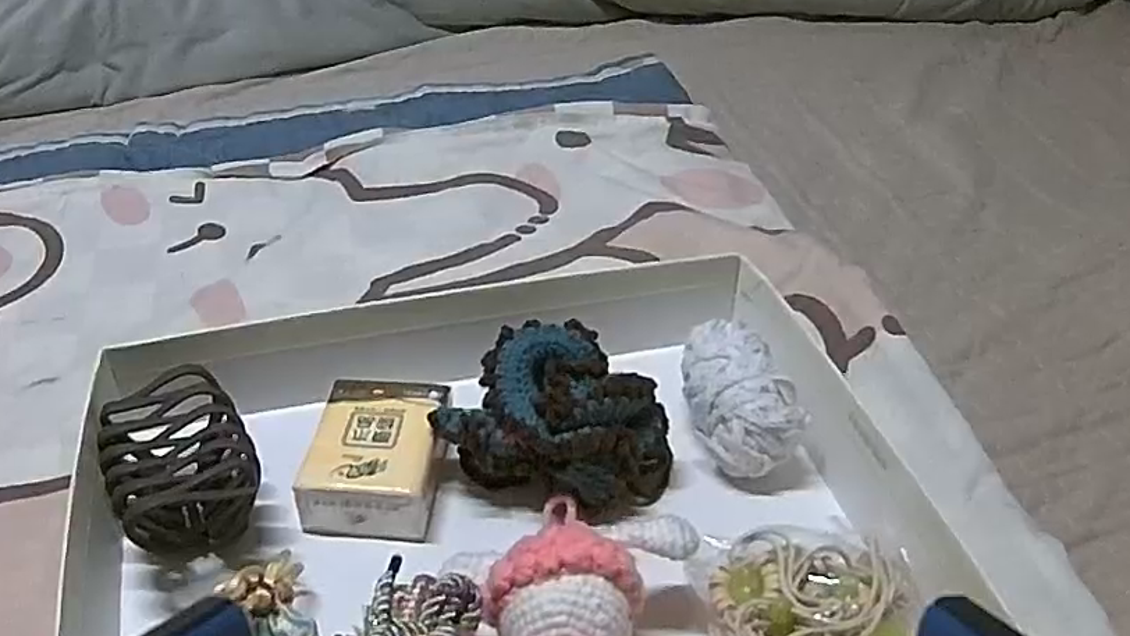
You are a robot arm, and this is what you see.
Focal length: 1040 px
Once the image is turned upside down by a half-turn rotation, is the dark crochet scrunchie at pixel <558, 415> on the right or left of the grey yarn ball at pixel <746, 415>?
right
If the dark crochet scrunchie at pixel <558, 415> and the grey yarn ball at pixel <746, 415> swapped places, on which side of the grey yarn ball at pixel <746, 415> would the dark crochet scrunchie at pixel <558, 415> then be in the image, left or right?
right
